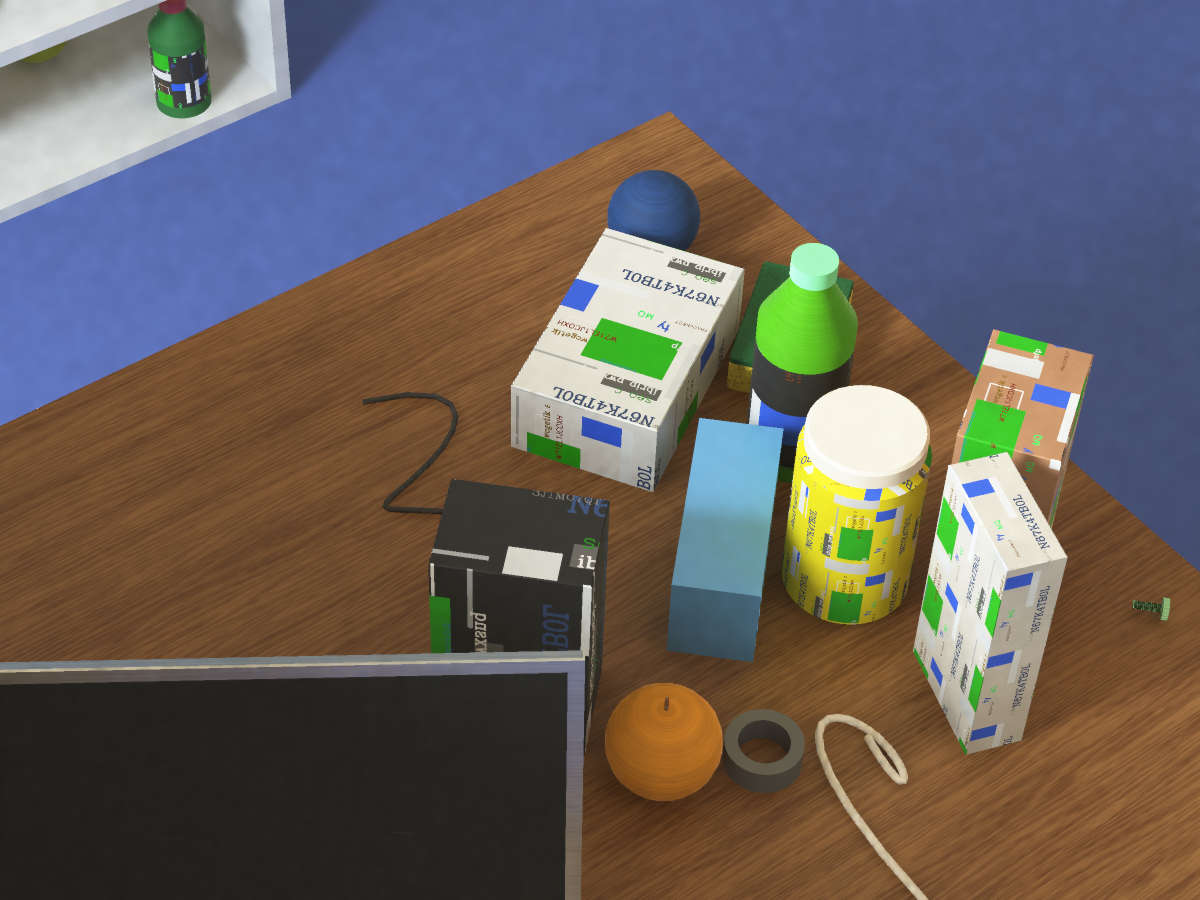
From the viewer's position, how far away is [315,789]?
1379 millimetres

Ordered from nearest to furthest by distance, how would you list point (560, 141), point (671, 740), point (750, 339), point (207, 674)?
point (207, 674) < point (671, 740) < point (750, 339) < point (560, 141)

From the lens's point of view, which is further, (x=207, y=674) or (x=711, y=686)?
(x=711, y=686)

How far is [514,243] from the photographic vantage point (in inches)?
73.50

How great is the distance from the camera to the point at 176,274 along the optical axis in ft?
8.886

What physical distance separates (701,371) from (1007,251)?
43.65 inches

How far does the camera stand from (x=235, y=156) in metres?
2.837

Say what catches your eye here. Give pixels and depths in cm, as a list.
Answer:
- jar (856, 504): 154.5 cm
- bottle (801, 347): 162.6 cm

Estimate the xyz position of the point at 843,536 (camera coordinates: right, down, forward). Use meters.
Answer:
(0.148, 0.053, 1.569)

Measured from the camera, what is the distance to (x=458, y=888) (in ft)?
4.681

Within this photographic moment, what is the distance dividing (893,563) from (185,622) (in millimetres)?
446

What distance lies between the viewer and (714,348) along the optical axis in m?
1.753

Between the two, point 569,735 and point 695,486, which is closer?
point 569,735

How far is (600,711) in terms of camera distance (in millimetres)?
1585

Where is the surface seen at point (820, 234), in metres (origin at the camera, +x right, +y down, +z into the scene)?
(0.238, -0.233, 2.778)

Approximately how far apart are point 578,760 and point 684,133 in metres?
0.710

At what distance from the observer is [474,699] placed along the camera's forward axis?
4.424ft

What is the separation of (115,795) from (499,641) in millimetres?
245
